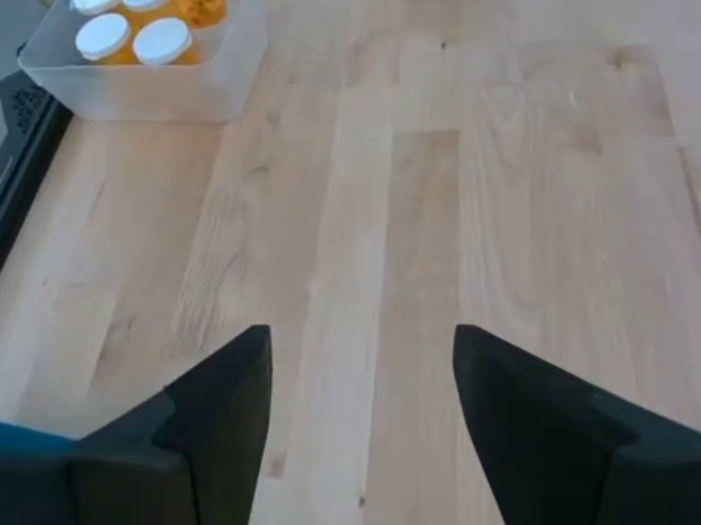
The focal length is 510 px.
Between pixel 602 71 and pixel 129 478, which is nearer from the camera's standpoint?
pixel 129 478

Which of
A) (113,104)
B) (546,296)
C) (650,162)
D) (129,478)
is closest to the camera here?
(129,478)

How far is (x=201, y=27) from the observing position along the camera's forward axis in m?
0.41

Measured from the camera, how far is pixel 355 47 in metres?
0.43

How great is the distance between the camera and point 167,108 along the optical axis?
0.41 metres

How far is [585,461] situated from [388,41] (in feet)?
1.40

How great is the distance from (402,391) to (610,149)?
0.22 m

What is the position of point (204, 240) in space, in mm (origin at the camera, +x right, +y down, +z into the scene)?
(-106, -16, 364)

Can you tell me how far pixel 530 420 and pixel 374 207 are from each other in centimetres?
28.6

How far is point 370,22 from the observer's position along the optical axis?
0.45m

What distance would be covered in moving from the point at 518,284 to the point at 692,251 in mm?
101

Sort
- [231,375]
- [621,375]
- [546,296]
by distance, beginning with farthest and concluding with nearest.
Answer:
[546,296], [621,375], [231,375]

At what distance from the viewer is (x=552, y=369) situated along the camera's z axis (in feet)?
0.28

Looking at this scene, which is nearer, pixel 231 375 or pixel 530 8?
pixel 231 375

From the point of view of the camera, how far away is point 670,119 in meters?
0.35

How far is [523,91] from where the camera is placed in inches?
15.15

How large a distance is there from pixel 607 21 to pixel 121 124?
1.341ft

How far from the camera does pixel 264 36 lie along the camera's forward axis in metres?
0.44

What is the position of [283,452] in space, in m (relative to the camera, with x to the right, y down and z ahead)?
(-0.039, 0.108, 0.287)

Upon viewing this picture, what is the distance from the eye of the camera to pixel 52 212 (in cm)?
39.9

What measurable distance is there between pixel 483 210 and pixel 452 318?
80mm

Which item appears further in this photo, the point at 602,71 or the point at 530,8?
the point at 530,8

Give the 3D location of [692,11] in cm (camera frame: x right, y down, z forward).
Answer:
(25.8, -19.0, 39.7)
